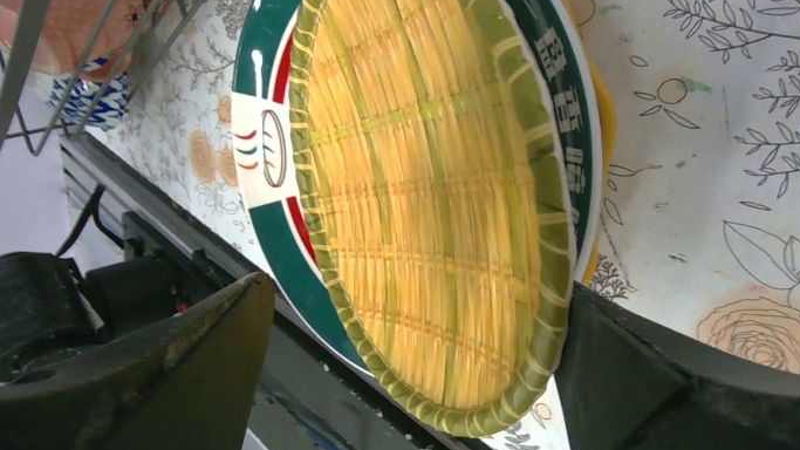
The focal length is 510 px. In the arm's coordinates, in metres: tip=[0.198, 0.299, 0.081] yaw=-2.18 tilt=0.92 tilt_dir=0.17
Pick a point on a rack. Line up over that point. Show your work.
Rack: at (14, 62)
Where the gripper would land: (443, 266)
Gap right in the picture ≈ -0.223 m
Gap up in the picture ≈ 0.068 m
Picture right, in the arm's axes = (cos(yaw), sin(yaw)) = (cos(-2.18), sin(-2.18)) = (-0.572, -0.820)
Picture up, in the arm's axes = (-sin(yaw), cos(yaw)) = (0.820, -0.572)
Move = gap right × picture right + gap up × picture up = -0.223 × (-0.572, -0.820) + 0.068 × (0.820, -0.572) = (0.183, 0.144) m
Target = tip + move = (0.198, 0.299) + (0.183, 0.144) = (0.381, 0.443) m
Distance to move = √(0.183² + 0.144²) = 0.233 m
Lined up before moving (within 0.02 m)? 0.233 ≥ 0.02, so no
